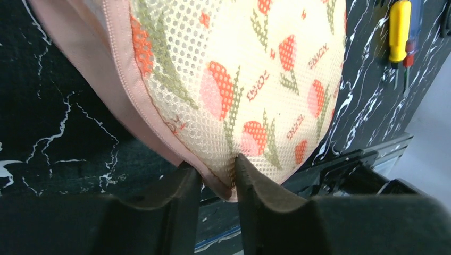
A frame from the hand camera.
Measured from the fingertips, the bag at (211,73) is 5.8 centimeters away.
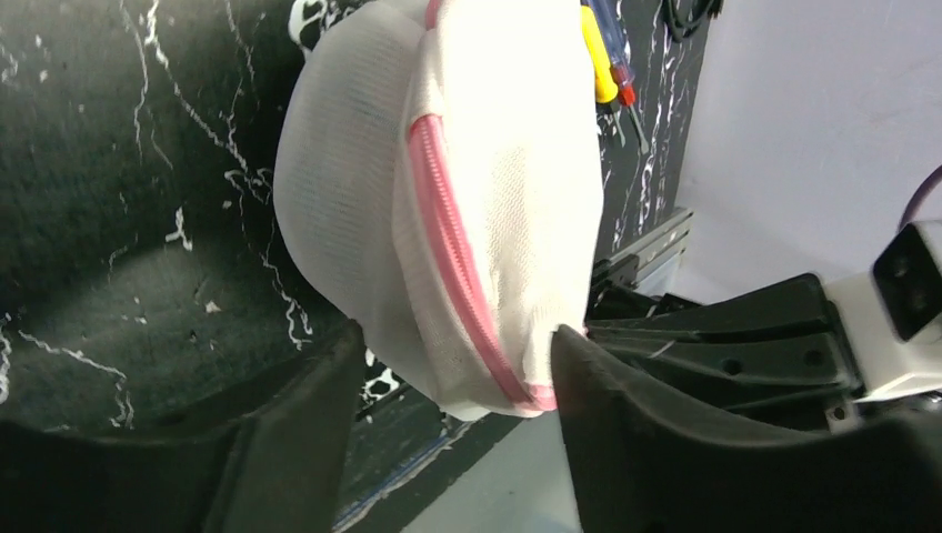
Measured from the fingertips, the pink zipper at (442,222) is 4.2 centimeters away.
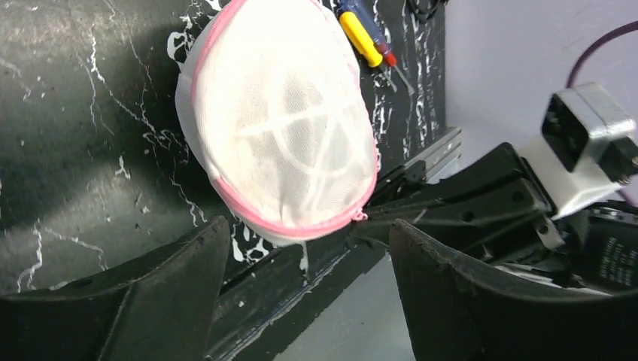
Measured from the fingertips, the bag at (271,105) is 7.0 centimeters away.
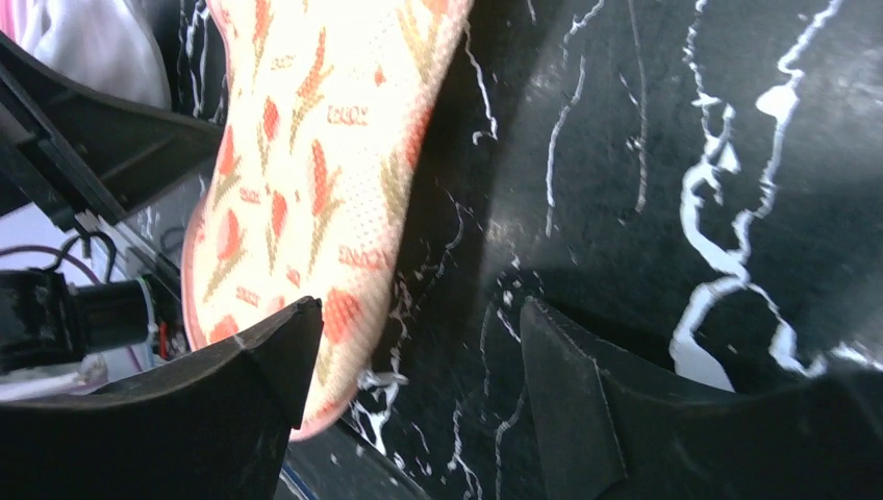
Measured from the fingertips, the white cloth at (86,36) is 30.6 centimeters away.
